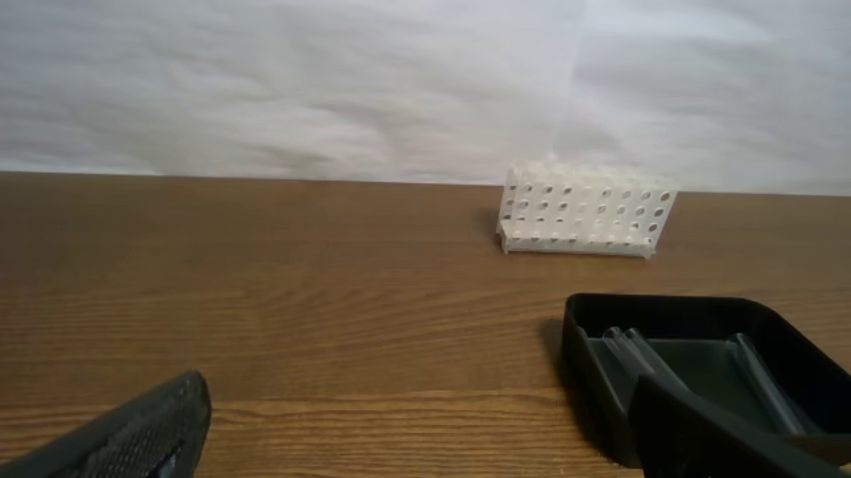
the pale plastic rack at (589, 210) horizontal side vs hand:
Right.
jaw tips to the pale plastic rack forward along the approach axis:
38 centimeters.
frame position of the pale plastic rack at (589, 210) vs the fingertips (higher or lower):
Higher.
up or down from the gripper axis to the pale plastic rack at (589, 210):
Down.
